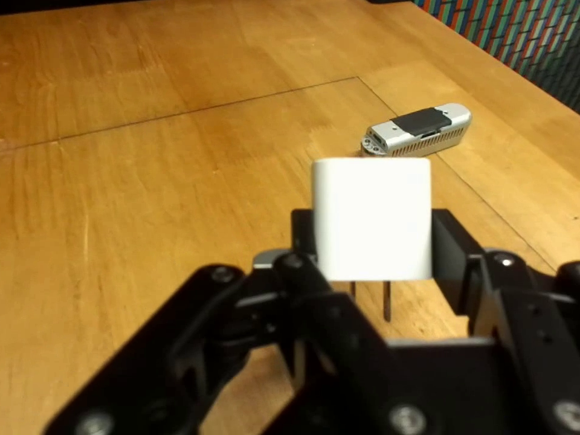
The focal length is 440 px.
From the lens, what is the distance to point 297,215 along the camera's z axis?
16.0cm

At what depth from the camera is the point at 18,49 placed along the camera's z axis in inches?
16.15

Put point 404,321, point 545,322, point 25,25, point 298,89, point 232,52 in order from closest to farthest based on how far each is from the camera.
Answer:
point 545,322 < point 404,321 < point 298,89 < point 232,52 < point 25,25

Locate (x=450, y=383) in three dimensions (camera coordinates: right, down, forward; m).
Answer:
(0.030, 0.031, 0.082)

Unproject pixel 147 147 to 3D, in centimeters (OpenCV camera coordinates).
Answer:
(-9.9, -4.9, 31.4)

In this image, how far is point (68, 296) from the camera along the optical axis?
0.23m

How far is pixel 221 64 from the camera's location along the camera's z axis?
0.40 m

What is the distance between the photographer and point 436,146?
313 millimetres

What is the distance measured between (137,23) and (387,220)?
41.1 centimetres

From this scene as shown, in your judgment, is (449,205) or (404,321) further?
(449,205)

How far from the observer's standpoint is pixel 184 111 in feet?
1.14

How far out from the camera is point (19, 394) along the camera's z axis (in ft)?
0.63

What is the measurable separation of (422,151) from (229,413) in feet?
0.69

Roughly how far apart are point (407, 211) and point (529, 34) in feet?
3.51

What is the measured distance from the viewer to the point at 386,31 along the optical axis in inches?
18.13

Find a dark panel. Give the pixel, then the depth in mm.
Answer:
(419, 129), 297 mm

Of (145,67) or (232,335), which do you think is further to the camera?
(145,67)

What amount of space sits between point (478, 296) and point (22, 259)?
0.23 meters

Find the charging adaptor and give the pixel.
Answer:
(372, 219)
